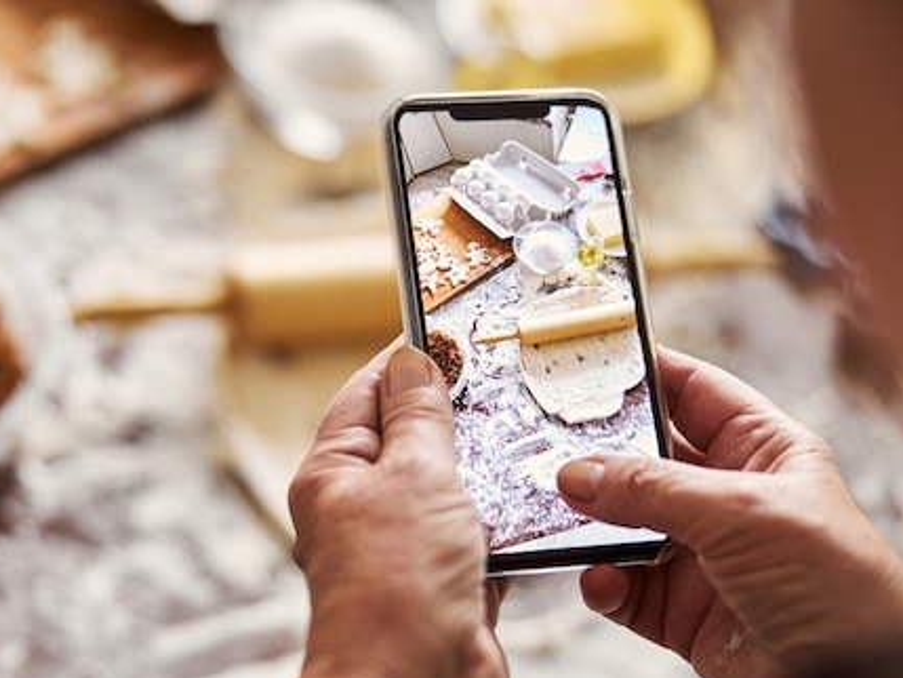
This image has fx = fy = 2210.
Q: gripper aperture needed for the smartphone? Reply in plain English.
A: Width-wise, the smartphone comes in at 7.2cm.
Q: Depth to the smartphone, please. Reply in plain English.
A: The distance between the lens and the smartphone is 66.0cm.
Q: What is the length of the smartphone at its widest or tallest, whichever is longer? Reply in plain English.
A: In real life, the smartphone is about 14.2cm long.
